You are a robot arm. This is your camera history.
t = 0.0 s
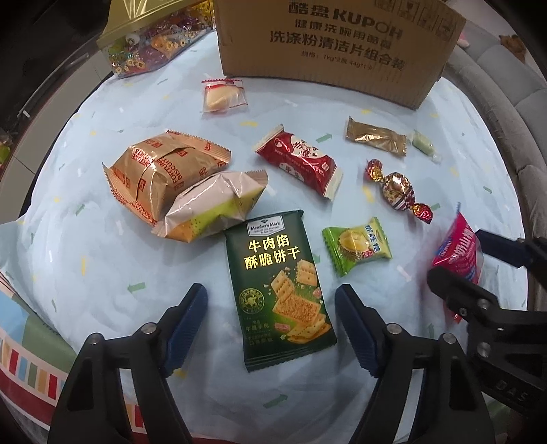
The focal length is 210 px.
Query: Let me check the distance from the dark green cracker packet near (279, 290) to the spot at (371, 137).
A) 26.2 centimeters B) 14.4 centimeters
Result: B
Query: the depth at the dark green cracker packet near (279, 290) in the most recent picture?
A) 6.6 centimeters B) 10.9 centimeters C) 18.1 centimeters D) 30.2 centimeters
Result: B
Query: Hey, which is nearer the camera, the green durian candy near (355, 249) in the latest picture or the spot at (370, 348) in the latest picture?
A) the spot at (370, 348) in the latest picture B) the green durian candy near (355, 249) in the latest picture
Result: A
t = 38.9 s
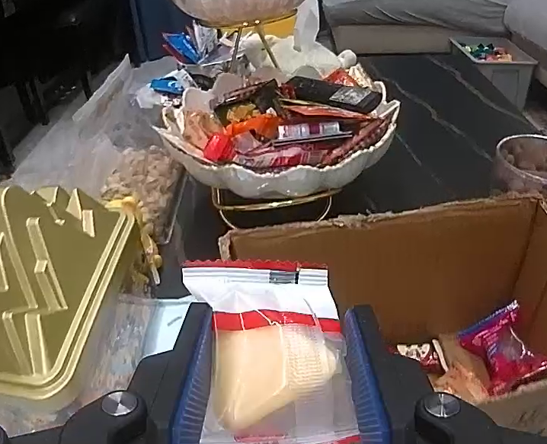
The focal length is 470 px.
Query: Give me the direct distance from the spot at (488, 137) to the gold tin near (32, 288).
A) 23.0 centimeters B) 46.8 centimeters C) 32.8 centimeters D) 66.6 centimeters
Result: D
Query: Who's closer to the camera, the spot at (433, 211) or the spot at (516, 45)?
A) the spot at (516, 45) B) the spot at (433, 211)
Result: B
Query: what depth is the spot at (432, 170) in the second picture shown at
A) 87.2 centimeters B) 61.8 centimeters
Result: B
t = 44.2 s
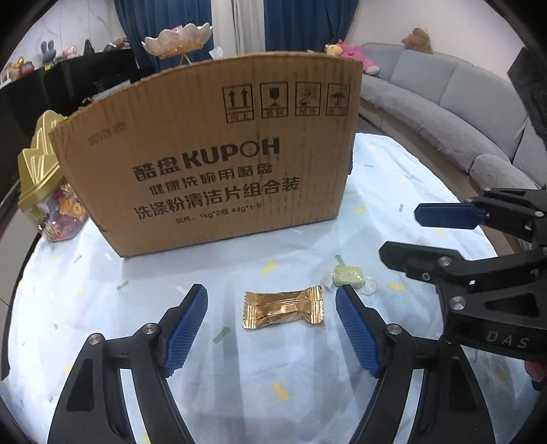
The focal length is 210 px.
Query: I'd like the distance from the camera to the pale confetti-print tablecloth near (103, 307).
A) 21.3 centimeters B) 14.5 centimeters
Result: B
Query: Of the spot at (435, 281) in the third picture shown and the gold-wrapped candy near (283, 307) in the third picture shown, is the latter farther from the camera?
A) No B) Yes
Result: B
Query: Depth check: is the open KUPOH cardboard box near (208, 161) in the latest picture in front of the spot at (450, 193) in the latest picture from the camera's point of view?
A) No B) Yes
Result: B
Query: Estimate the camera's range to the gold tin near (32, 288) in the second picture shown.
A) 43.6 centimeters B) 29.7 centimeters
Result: B
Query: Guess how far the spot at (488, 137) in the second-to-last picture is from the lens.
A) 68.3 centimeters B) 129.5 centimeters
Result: A
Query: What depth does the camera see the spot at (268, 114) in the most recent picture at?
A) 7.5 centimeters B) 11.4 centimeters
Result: B
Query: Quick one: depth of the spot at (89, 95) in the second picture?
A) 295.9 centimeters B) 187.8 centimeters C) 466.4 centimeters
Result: B
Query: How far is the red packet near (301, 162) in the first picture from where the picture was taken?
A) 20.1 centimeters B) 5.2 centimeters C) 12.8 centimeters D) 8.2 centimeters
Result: C
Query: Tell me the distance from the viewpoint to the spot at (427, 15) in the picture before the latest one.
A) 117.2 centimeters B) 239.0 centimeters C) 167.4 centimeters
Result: C
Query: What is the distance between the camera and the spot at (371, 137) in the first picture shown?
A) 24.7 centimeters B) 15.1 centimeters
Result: B
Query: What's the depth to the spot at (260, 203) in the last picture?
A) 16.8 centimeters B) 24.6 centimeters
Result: A
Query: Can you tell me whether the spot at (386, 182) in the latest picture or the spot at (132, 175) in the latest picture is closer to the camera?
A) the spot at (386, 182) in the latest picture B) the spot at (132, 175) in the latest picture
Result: B
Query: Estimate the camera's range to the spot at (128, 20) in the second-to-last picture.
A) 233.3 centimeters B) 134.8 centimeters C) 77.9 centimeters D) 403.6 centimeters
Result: A
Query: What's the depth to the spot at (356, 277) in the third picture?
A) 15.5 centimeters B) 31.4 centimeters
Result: A
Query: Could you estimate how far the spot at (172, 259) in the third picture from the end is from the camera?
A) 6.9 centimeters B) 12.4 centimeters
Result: B
